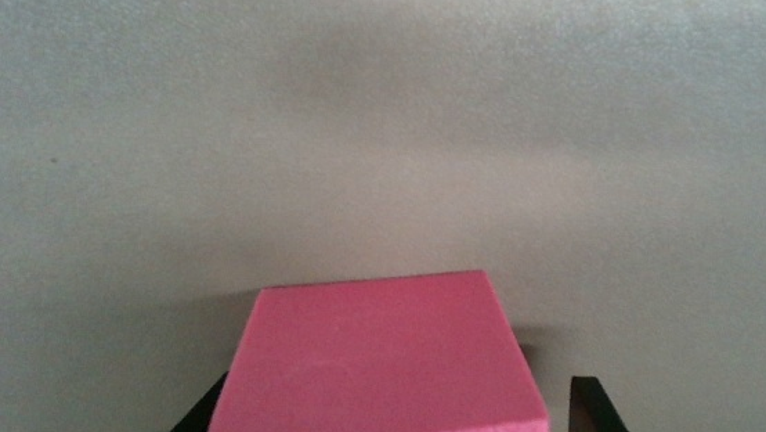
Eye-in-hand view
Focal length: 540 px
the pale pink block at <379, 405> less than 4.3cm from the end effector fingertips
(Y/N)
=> N
